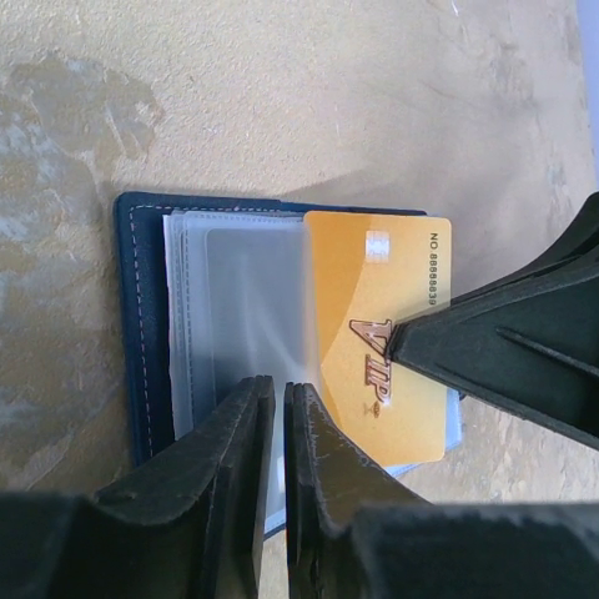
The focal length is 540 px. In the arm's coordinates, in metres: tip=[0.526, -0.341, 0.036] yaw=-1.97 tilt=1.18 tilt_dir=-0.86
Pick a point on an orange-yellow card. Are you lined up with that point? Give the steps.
Orange-yellow card: at (379, 255)
Where the gripper would land if it went straight down: (230, 389)
Offset right in the picture ≈ 0.042 m
Offset up in the picture ≈ 0.045 m
Picture right, in the arm's axes = (cos(yaw), sin(yaw)) = (cos(-1.97), sin(-1.97)) = (-0.389, -0.921)
Picture up, in the arm's axes = (-sin(yaw), cos(yaw)) = (0.921, -0.389)
Move = offset right * picture right + offset up * picture up = 0.042 * (-0.389, -0.921) + 0.045 * (0.921, -0.389) = (0.025, -0.056) m
Goal = tip + move = (0.526, -0.341) + (0.025, -0.056) = (0.551, -0.397) m
Length of the move = sqrt(0.025^2 + (-0.056)^2) = 0.061 m
Lined up (within 0.02 m)? 0.061 >= 0.02, so no
